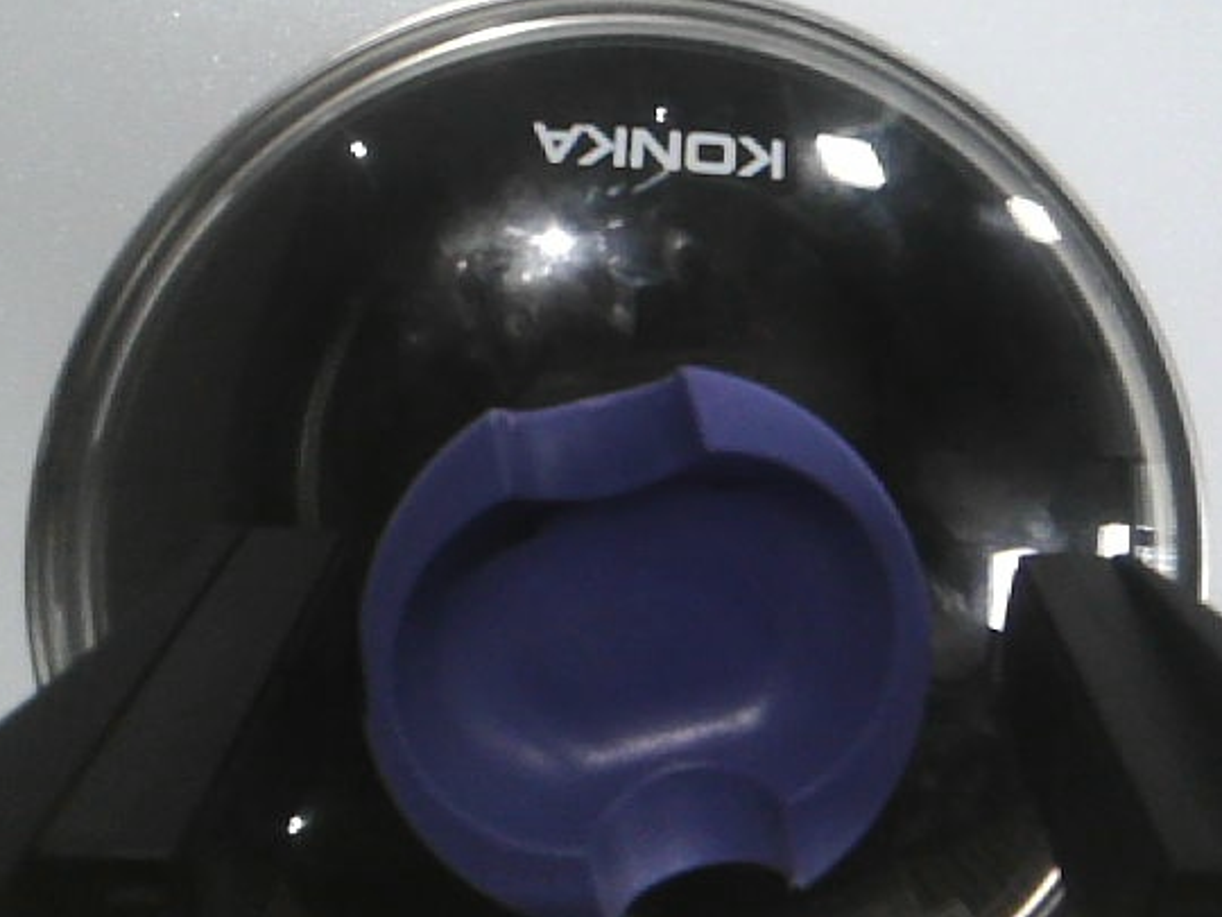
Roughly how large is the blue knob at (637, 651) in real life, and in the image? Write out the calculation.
True size ≈ 6.0 cm
Opposite edges: (364, 716), (926, 583)
Size in the image = sqrt((926 - 364)^2 + (716 - 583)^2) = 578 px
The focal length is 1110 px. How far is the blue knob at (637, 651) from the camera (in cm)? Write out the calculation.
Distance = focal length * true size / size in the image = 1110 * 6.0 / 578 = 11.5 cm
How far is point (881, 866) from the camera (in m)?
0.164
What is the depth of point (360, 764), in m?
0.149
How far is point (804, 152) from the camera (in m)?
0.163
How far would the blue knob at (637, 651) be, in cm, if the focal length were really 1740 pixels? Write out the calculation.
Distance = focal length * true size / size in the image = 1740 * 6.0 / 578 = 18.1 cm
